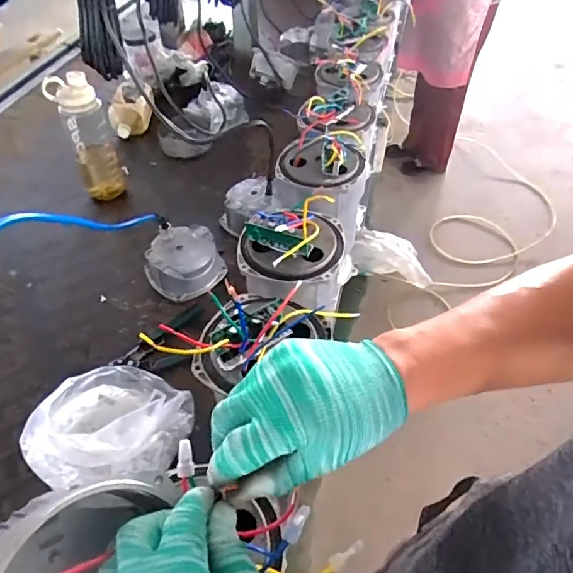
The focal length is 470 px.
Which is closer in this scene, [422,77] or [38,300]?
[38,300]

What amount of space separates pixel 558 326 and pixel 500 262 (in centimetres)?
185.5

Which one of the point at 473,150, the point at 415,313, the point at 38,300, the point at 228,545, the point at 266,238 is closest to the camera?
the point at 228,545

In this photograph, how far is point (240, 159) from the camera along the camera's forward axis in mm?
1173

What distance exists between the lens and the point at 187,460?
1.052ft

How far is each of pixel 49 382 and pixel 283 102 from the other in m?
1.052

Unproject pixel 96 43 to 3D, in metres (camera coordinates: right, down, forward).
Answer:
(-0.290, -0.369, 0.713)

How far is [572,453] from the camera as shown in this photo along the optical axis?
0.249 m

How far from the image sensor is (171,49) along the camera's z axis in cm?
140.6

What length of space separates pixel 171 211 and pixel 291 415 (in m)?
0.847

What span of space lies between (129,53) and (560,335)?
138.0 cm

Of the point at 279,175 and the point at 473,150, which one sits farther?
the point at 473,150

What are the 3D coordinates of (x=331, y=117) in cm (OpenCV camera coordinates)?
(7.6, -28.4, 78.8)

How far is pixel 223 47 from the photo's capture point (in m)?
1.525

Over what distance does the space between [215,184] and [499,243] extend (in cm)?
155.6

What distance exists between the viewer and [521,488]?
0.275 metres

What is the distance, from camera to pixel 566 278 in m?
0.360

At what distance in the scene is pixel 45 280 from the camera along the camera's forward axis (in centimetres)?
85.9

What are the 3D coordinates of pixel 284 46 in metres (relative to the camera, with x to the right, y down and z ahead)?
(-0.007, -0.757, 1.478)

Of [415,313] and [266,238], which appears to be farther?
[415,313]

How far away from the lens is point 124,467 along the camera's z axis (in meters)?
0.557

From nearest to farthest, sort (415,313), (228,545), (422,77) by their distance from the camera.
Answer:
(228,545) < (415,313) < (422,77)

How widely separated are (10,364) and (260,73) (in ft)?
3.366
